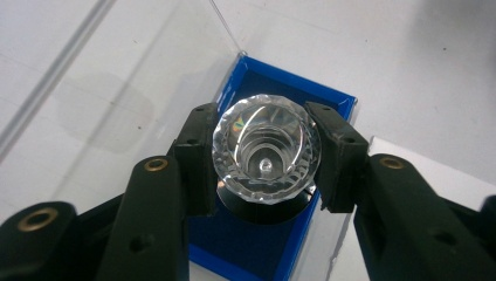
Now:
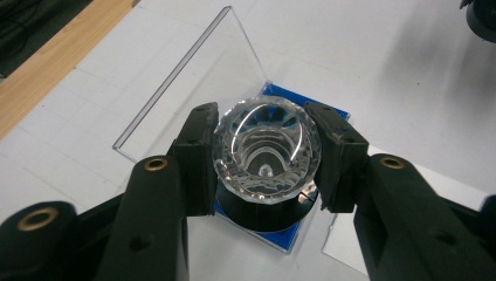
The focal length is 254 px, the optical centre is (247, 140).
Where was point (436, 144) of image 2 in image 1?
[468, 135]
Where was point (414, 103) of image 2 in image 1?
[439, 77]
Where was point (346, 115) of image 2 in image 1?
[353, 101]
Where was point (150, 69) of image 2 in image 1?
[70, 36]
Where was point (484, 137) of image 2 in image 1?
out of view
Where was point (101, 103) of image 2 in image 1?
out of view
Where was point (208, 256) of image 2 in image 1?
out of view
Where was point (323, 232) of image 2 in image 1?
[323, 266]
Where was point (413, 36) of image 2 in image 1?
out of view
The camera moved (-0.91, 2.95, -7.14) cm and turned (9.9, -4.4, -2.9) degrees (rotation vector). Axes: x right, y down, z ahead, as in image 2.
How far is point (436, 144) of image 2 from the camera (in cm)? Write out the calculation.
Same point in image 1: (468, 135)
Lens distortion: small
Corrected for the turn = (468, 135) rotated by (-9.9, 4.4, 2.9) degrees = (508, 193)
Parallax in x = 508 - 436 = 72 px
Pixels from centre = 508 - 247 = 261 px
Depth = (focal length * move right - pixels from centre * move ahead) / parallax = (254 * (-0.91) - 261 * (-7.14)) / 72 = (-231.14 - (-1863.54)) / 72 = 1632.4 / 72 = 22.7 cm
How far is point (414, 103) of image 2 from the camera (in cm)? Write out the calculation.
Same point in image 1: (439, 77)
Lens distortion: small
Corrected for the turn = (439, 77) rotated by (-9.9, 4.4, 2.9) degrees = (468, 130)
Parallax in x = 468 - 414 = 54 px
Pixels from centre = 468 - 247 = 221 px
Depth = (focal length * move right - pixels from centre * move ahead) / parallax = (254 * (-0.91) - 221 * (-7.14)) / 54 = (-231.14 - (-1577.94)) / 54 = 1346.8 / 54 = 24.9 cm
